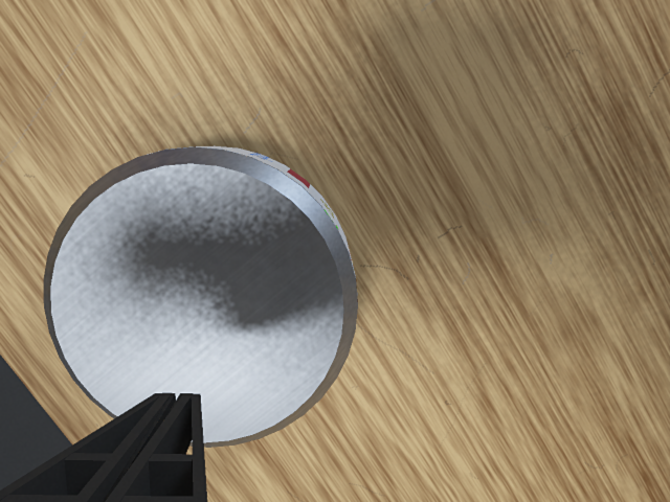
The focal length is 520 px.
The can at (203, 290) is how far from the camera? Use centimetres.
Roughly 13.7 centimeters.
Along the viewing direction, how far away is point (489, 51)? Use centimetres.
The camera is 16.0 centimeters from point (489, 51).
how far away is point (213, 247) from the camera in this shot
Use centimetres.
Around 13.5 centimeters.
